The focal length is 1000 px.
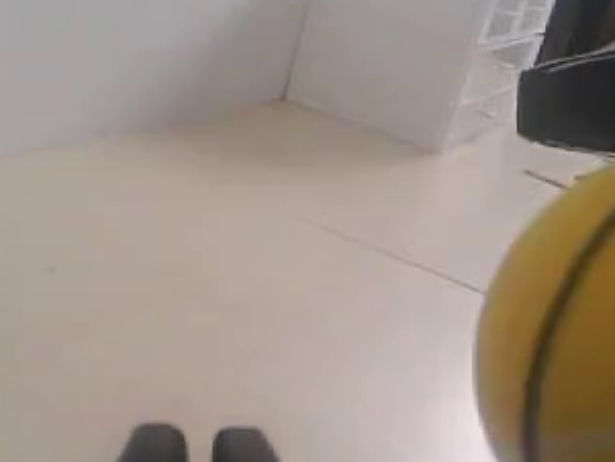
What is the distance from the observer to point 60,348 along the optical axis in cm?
63.4

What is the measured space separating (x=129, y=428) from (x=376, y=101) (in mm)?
889

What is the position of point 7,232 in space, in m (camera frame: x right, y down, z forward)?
(-0.238, 0.001, 0.781)

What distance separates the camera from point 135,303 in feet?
2.360

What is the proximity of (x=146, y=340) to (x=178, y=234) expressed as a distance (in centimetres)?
20.3

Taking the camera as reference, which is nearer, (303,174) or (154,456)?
(154,456)

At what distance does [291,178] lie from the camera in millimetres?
1082

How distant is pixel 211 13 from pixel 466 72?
1.218 ft

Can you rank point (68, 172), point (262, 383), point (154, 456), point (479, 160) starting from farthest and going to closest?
point (479, 160) > point (68, 172) > point (262, 383) > point (154, 456)

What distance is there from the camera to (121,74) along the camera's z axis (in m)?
1.032

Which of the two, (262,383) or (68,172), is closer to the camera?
(262,383)

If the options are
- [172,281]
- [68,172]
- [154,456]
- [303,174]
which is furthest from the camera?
[303,174]

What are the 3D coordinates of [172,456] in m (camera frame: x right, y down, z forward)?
(-0.014, 0.024, 0.105)

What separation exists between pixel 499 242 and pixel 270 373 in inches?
17.18

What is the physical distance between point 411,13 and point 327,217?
0.464 m

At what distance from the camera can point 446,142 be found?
137.2 cm

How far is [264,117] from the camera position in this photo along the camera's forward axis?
1.291 m

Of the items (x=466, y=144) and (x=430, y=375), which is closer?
(x=430, y=375)

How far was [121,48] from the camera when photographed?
3.339 feet

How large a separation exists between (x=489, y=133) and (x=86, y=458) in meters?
1.068

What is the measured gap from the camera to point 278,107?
4.476 feet

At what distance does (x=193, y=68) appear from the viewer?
1160 mm

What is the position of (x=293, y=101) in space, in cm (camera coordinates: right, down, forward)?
(-2.1, -18.0, 141.0)
